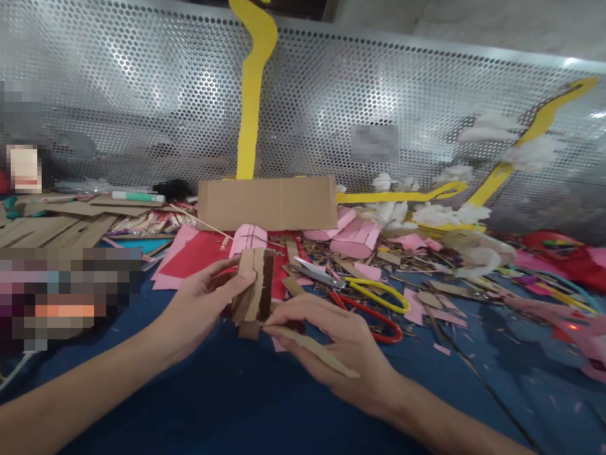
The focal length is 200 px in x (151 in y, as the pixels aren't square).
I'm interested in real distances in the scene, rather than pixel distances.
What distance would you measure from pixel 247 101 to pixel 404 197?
48.5 cm

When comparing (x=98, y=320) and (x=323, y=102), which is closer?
(x=98, y=320)

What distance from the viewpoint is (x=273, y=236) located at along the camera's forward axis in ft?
1.513

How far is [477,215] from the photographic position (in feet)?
2.019

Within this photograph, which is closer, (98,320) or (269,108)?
(98,320)

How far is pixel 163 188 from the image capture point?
480 mm

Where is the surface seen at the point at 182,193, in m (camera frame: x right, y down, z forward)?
(-0.341, -0.129, 0.506)

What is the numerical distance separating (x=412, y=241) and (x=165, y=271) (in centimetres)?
53.5

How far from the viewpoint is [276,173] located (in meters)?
0.528

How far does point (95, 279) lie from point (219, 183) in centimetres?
32.7

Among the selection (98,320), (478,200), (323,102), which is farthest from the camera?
(478,200)

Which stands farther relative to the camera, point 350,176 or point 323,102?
point 350,176

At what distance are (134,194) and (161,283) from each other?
33.4 centimetres

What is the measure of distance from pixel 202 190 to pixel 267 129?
0.801ft

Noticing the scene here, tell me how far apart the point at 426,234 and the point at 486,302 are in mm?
228

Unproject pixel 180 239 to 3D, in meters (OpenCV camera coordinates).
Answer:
(-0.249, 0.034, 0.364)

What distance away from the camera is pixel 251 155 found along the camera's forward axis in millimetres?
426

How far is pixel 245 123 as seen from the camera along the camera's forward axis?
38.9 cm

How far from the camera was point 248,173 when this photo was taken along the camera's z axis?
452mm

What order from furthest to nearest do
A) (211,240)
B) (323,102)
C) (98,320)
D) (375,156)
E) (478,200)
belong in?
(478,200), (375,156), (323,102), (211,240), (98,320)

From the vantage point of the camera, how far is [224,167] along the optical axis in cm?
49.6

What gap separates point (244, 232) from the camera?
1.213 ft

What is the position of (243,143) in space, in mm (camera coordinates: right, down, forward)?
(-128, -240, 411)
